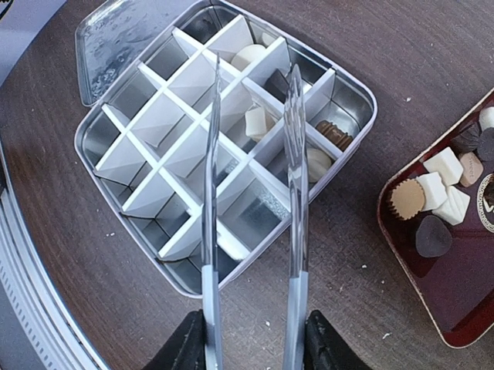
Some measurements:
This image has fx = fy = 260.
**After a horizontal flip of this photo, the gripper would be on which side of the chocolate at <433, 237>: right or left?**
right

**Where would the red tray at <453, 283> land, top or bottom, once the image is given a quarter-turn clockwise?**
bottom

